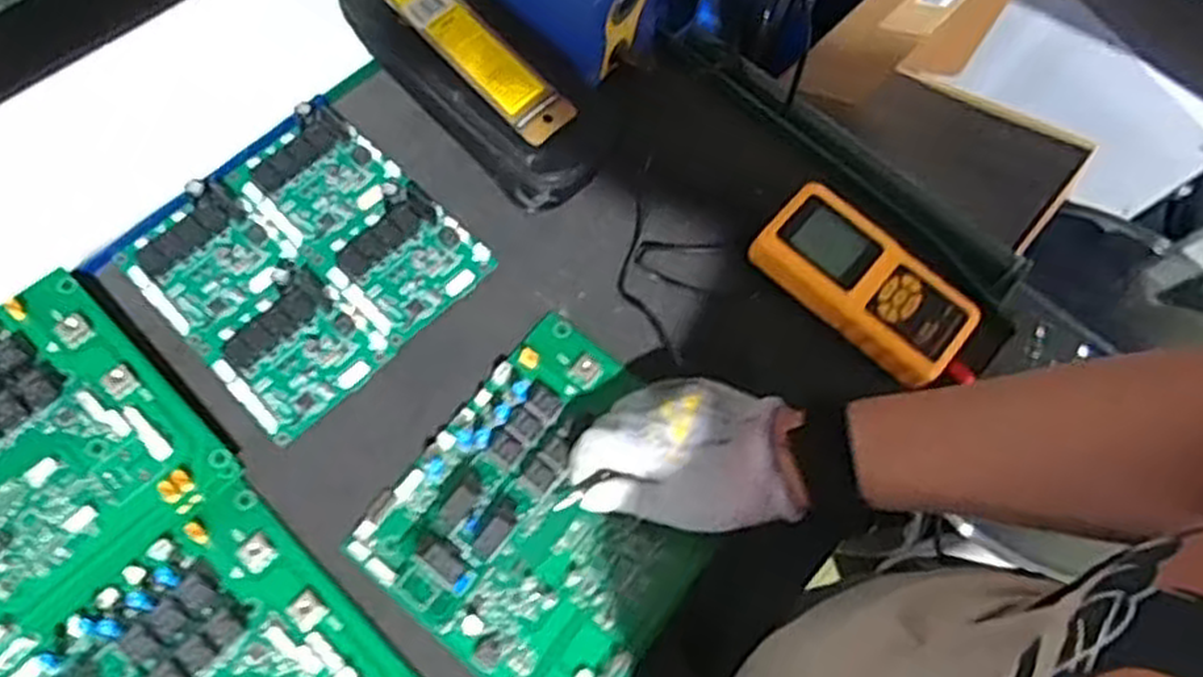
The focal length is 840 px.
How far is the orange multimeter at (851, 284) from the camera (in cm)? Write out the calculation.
Endpoints: (776, 214), (957, 360)
Real size ≈ 15.6 cm
Size in pixels = sqrt((957 - 776)^2 + (360 - 214)^2) = 233 px
Distance = focal length * real size / size in pixels = 840 * 15.6 / 233 = 56.2 cm
